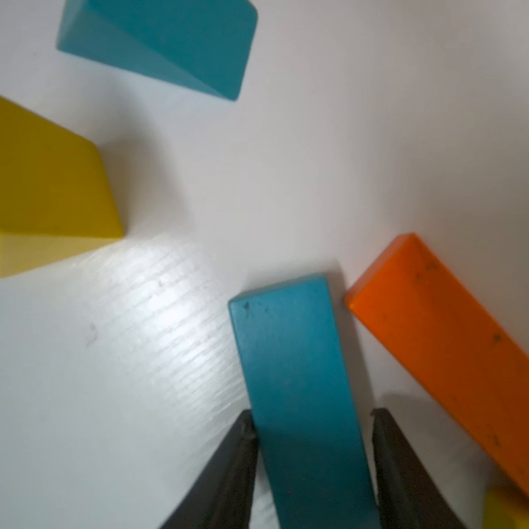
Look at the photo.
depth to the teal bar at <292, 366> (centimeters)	9
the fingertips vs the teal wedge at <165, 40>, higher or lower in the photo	lower
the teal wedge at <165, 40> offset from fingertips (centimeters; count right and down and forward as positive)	[-4, -10, 3]
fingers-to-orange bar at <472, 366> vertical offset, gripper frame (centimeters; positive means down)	-2
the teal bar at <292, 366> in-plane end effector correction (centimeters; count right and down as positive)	[-1, -2]
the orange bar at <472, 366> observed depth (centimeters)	9
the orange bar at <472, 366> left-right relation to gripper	right
